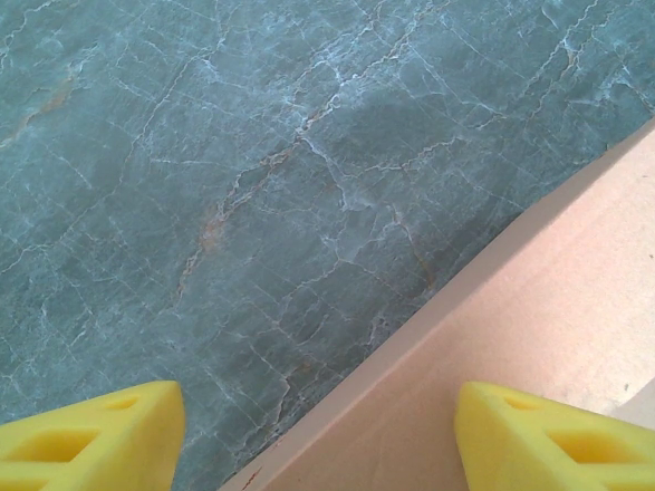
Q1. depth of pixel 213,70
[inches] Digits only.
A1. 8

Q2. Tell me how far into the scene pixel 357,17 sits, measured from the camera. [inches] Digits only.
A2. 9

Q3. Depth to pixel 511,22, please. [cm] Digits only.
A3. 22

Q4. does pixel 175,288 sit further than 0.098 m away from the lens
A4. Yes.

